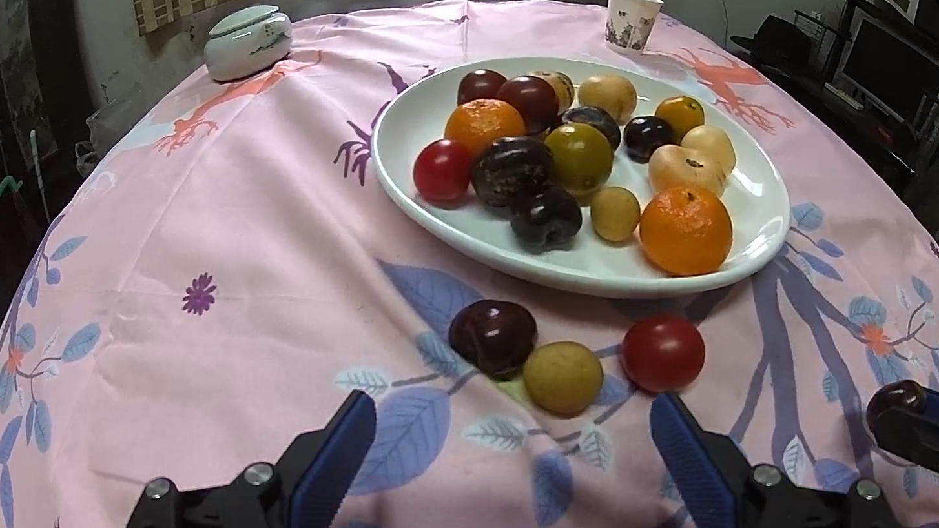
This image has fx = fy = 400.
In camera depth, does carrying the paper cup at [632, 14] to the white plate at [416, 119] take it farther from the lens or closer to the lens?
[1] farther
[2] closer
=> [2] closer
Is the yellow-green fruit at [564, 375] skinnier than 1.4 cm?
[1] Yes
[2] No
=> [2] No
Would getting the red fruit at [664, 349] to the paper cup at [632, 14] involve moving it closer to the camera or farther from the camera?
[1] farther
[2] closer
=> [1] farther
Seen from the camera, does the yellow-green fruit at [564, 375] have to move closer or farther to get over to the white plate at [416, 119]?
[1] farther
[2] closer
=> [1] farther
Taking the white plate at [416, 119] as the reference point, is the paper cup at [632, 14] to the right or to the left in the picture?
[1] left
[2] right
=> [2] right
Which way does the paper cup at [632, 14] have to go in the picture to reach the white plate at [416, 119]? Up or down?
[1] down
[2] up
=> [1] down
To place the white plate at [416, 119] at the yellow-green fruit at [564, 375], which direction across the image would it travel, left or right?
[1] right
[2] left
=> [1] right
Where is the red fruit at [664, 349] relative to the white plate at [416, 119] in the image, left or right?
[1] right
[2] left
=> [1] right
